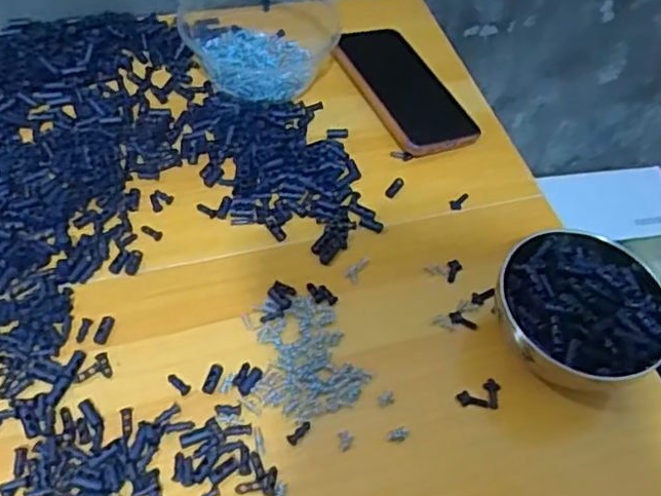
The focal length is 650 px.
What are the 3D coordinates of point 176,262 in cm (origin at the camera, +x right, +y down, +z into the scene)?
(-11.2, 1.0, 47.5)

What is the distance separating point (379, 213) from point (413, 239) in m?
0.035

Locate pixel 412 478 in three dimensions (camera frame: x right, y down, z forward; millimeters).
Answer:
(49, 138, 392)

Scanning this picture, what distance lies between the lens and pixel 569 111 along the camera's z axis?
0.919 meters

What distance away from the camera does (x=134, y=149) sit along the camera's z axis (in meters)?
0.529

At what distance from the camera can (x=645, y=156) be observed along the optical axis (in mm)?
1073

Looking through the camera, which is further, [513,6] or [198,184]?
[513,6]

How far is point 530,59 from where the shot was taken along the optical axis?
2.724ft

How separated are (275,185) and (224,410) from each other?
7.38 inches

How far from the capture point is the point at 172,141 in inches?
21.23

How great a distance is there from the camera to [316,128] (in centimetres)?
56.7

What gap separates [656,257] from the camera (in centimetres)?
103.2

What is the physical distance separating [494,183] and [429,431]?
0.223m

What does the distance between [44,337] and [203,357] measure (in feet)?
0.339

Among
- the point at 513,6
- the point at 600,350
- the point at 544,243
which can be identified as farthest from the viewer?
the point at 513,6

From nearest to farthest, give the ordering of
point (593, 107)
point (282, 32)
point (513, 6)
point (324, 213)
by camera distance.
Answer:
point (324, 213) → point (282, 32) → point (513, 6) → point (593, 107)

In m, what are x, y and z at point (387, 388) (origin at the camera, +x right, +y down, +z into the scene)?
(0.037, 0.092, 0.425)

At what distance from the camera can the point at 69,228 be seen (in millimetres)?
478

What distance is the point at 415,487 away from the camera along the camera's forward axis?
1.272 feet

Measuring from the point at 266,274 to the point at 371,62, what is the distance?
249 mm

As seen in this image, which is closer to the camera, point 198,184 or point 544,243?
point 544,243

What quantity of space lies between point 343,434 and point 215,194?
21.5 centimetres

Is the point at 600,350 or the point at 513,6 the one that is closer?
the point at 600,350
